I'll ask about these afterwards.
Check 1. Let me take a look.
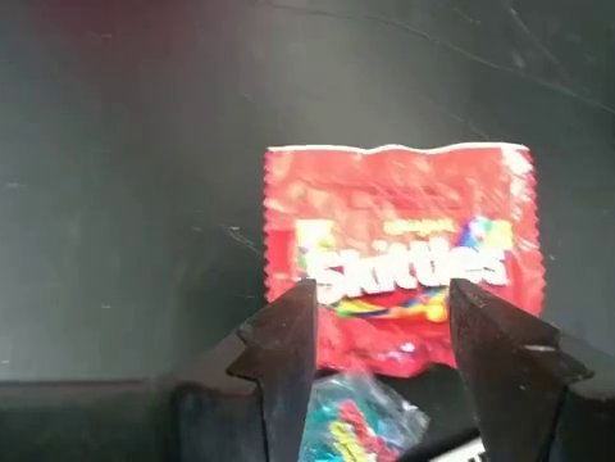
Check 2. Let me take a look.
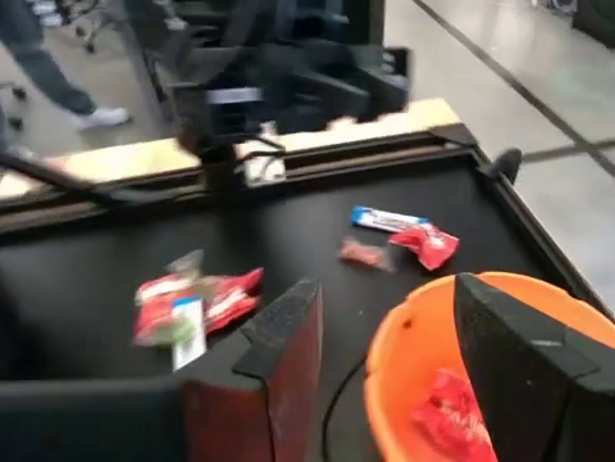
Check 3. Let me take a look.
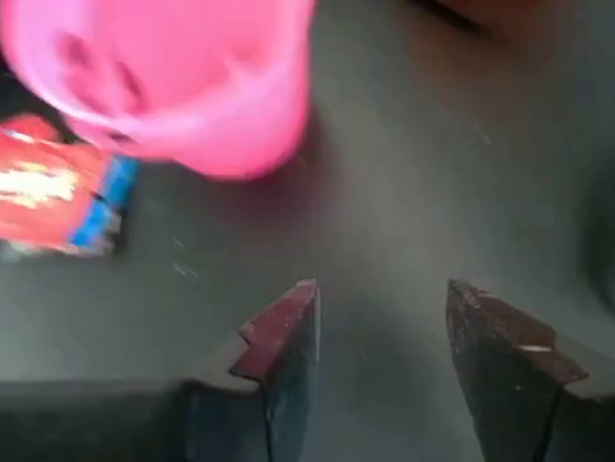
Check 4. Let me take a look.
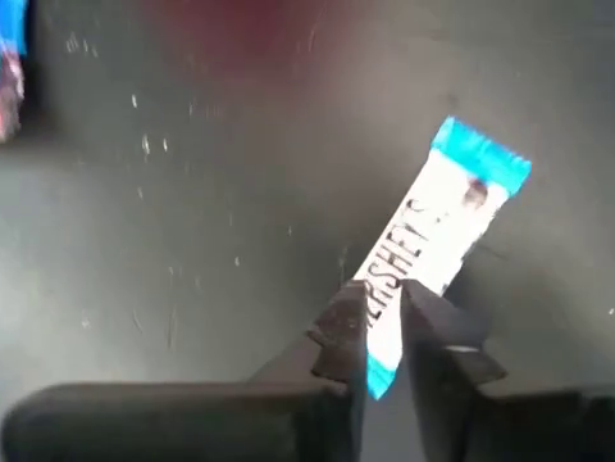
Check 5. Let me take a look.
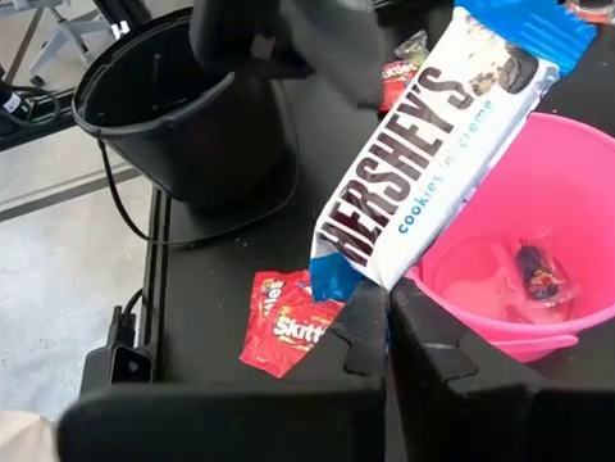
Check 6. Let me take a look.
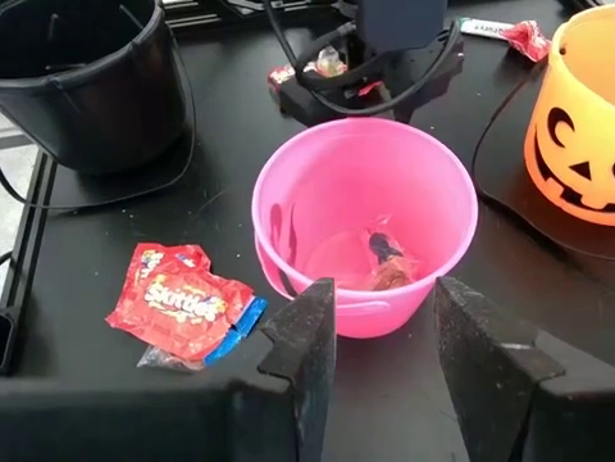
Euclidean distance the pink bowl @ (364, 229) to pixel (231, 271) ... 5 in
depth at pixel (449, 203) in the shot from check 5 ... 4 in
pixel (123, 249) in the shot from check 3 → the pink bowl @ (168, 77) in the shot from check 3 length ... 5 in
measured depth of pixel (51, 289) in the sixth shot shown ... 15 in
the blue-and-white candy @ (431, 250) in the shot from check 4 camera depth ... 4 in
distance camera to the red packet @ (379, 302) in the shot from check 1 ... 5 in
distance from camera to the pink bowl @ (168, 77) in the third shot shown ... 12 in
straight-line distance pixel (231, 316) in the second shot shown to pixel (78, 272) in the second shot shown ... 9 in
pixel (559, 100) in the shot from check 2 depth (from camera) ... 86 in
